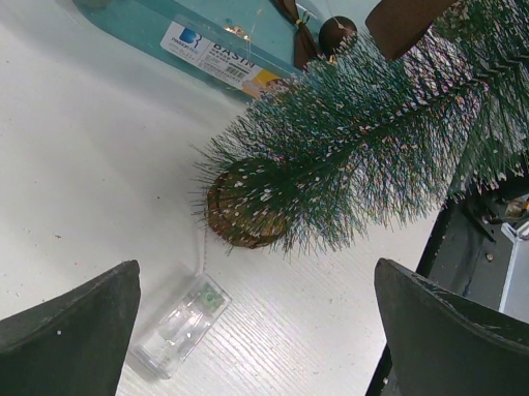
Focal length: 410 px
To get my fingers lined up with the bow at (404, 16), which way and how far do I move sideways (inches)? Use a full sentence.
To line the gripper up with the bow at (404, 16), it needs to move 2.3in to the right.
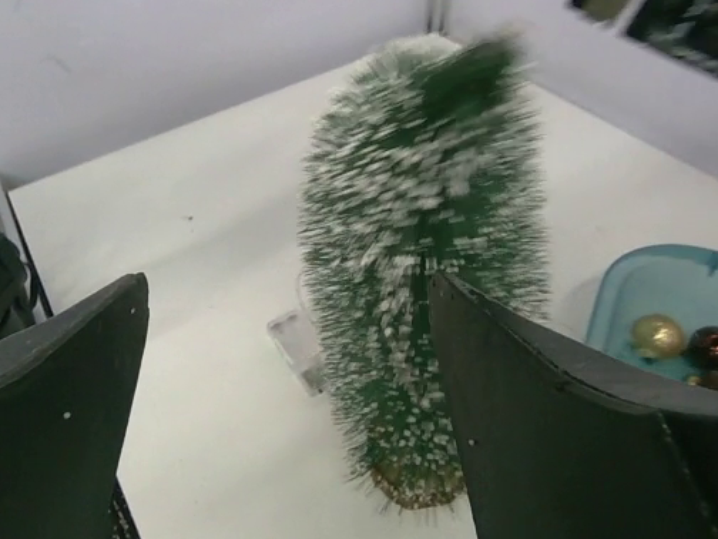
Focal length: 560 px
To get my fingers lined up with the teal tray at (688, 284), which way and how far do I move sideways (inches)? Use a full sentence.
To line the gripper up with the teal tray at (688, 284), it needs to move 13.0in to the right.
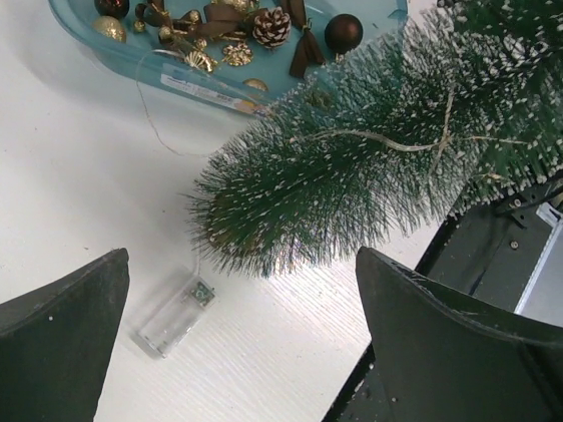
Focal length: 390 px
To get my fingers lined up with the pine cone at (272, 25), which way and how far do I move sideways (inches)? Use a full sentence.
To line the gripper up with the pine cone at (272, 25), it needs to move 1.4in to the right.
